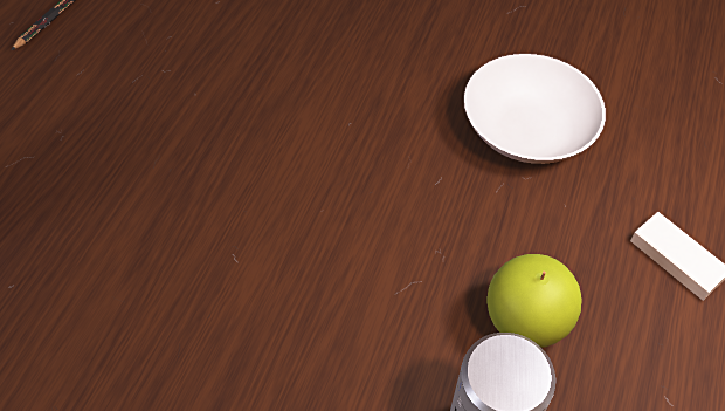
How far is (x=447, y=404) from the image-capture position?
2.251ft

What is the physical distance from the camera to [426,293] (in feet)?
2.447

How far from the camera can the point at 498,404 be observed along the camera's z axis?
558mm

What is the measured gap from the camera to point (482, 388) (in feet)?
1.853

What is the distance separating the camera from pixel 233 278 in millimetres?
753

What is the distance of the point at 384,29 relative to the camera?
37.06 inches

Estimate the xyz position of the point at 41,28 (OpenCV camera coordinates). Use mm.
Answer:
(-348, -192, 924)

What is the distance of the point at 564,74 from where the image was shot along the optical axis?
33.98 inches

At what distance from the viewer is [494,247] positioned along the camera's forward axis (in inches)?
30.49

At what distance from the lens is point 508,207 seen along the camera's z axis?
801 millimetres
